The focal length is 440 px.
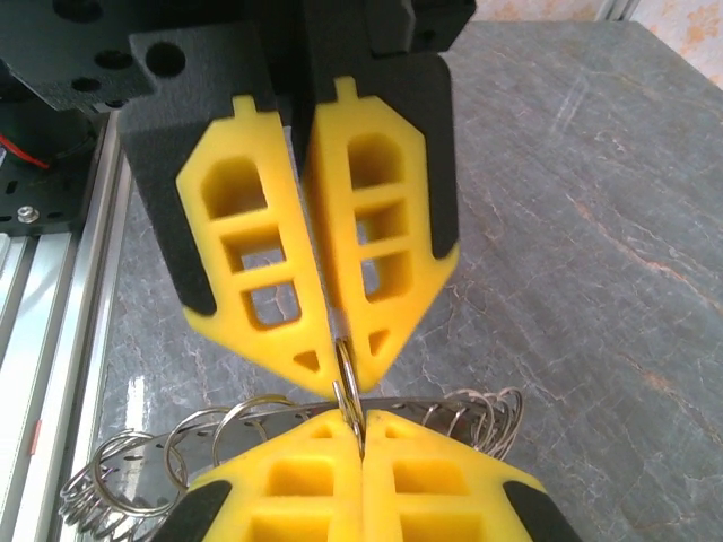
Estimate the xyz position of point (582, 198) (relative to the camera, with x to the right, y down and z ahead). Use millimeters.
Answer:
(204, -65, 413)

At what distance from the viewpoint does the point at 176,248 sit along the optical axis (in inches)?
3.04

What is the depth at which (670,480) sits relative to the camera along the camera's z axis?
263 mm

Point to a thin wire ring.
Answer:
(349,382)

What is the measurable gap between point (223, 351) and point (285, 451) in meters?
0.230

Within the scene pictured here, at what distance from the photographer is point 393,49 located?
7.8cm

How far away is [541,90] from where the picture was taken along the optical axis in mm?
527

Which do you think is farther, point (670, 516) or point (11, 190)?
point (11, 190)

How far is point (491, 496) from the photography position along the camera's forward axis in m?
0.060

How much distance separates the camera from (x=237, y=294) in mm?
82

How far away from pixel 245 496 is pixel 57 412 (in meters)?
0.262

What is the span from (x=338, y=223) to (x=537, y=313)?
0.283 meters

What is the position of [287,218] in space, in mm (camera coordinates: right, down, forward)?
(-14, -9, 80)

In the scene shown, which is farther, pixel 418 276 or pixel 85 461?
pixel 85 461

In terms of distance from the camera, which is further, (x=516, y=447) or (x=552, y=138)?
(x=552, y=138)

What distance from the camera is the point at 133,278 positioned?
0.316 m

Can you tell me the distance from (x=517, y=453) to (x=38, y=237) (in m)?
0.373

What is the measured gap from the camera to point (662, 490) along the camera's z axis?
259 mm
